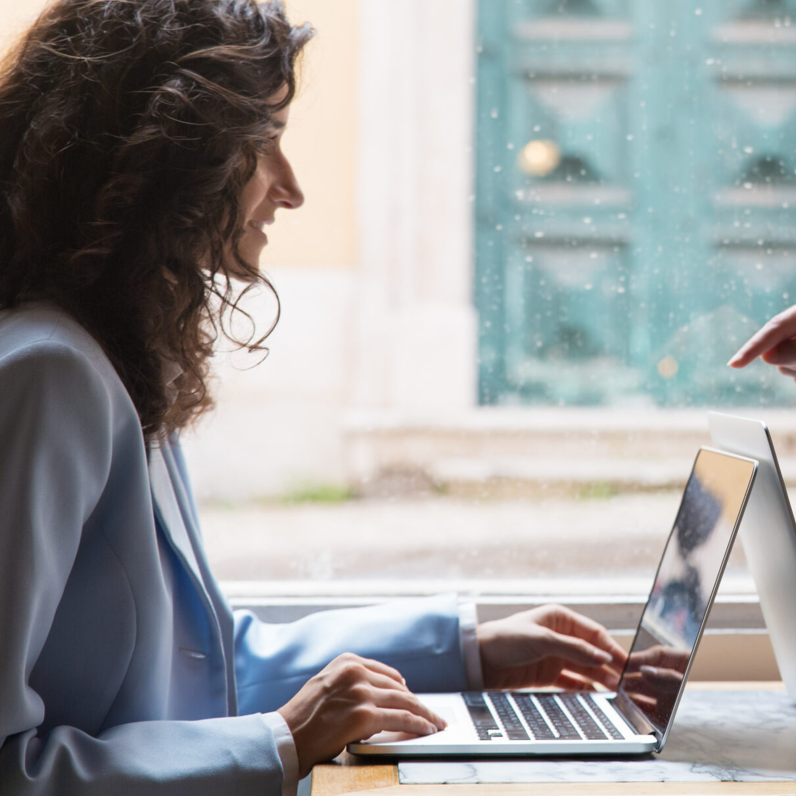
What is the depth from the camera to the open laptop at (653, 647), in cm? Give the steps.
Edge pixels: (391, 757), (746, 457)
Real span parallel to the image plane ~ 34.5 cm
Span in the image = sqrt((746 - 391)**2 + (757 - 457)**2) = 465 px
Focal length ~ 3820 px
Distance from the camera = focal length * real span / span in the image = 3820 * 34.5 / 465 = 283.4 cm
